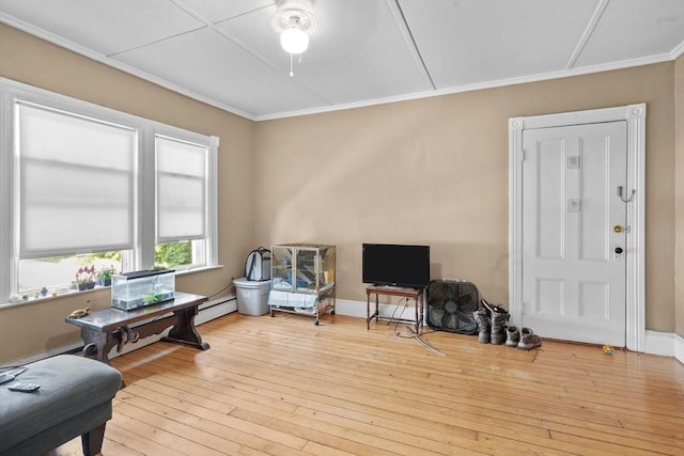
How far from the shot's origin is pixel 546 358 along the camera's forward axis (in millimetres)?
2930

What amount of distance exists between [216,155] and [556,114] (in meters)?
3.84

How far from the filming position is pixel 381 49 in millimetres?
2779

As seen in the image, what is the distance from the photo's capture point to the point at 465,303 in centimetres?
357

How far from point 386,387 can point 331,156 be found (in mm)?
2858

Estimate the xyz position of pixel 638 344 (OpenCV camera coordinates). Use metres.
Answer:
(2.73, 1.07, 3.03)

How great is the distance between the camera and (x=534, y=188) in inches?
132

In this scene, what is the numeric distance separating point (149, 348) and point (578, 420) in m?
3.55

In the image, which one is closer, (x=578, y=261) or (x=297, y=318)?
(x=578, y=261)

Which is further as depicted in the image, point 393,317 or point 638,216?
point 393,317

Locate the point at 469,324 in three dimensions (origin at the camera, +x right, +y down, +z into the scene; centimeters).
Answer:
(137, 103, 352)

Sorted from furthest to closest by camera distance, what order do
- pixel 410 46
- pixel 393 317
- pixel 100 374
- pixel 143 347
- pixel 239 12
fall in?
pixel 393 317
pixel 143 347
pixel 410 46
pixel 239 12
pixel 100 374

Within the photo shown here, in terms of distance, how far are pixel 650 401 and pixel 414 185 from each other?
2.67m

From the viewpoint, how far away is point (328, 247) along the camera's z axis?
13.7ft

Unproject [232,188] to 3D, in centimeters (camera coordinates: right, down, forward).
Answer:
(-150, -54, 448)

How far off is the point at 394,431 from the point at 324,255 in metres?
2.39

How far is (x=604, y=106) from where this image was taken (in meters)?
3.12

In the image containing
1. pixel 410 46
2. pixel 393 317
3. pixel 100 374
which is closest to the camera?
pixel 100 374

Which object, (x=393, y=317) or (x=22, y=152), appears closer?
(x=22, y=152)

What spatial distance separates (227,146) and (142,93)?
3.96ft

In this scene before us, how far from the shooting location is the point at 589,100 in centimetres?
317

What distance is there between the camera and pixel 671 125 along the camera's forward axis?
9.61 ft

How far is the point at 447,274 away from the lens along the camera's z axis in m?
3.73
